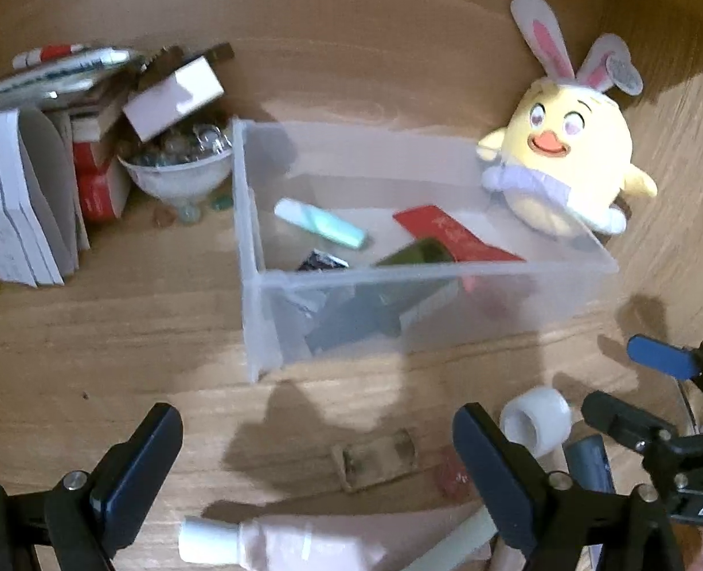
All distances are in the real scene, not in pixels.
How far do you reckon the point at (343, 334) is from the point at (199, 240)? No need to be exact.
~14 cm
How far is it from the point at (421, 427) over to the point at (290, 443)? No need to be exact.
~7 cm
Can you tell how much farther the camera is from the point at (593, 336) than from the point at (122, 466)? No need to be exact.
~20 cm
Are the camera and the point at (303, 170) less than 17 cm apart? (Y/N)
N
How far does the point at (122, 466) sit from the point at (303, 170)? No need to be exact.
~25 cm
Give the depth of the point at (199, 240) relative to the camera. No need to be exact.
~24 cm
